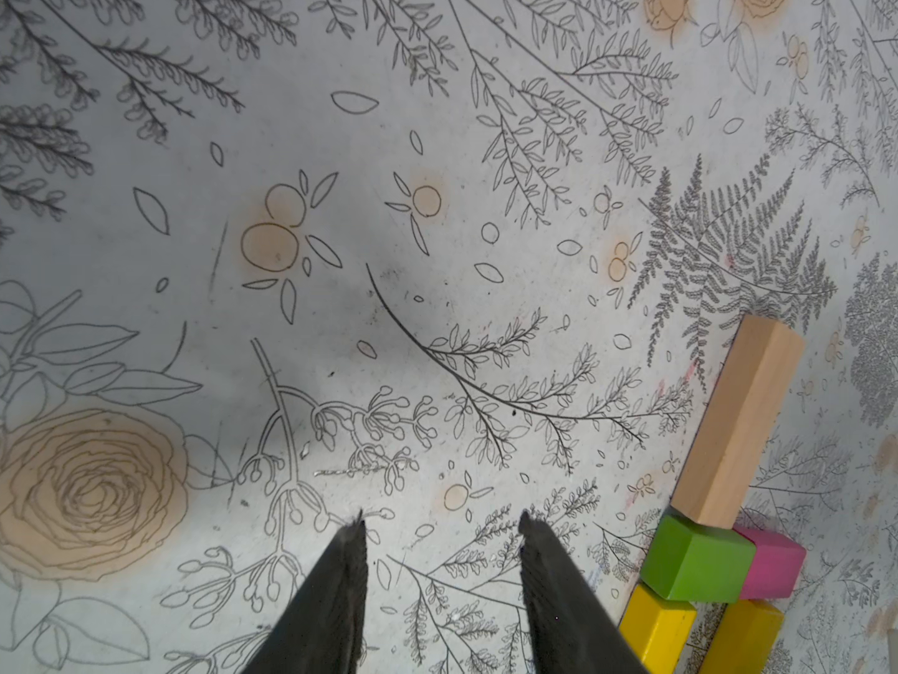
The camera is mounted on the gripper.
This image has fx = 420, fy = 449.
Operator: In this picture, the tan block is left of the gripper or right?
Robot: Right
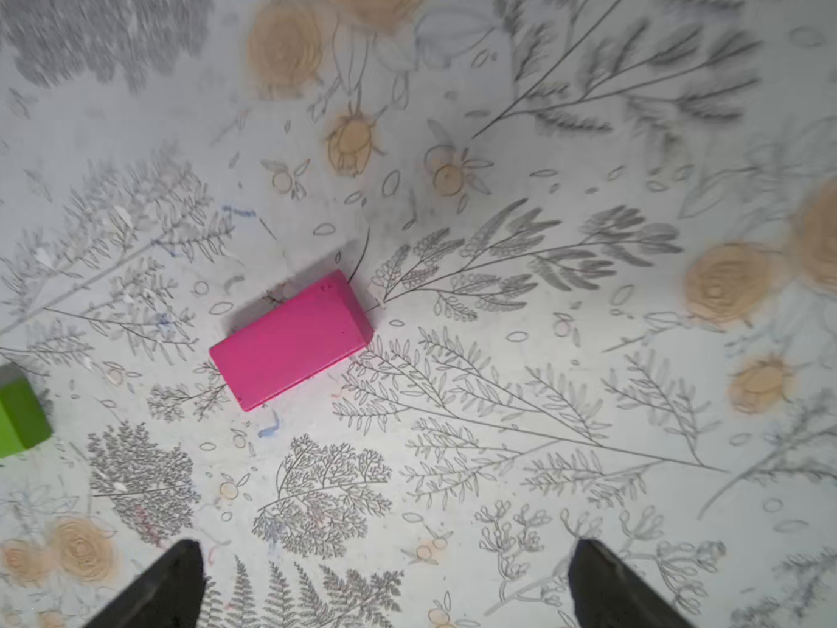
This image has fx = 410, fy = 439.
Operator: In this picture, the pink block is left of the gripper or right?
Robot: Left
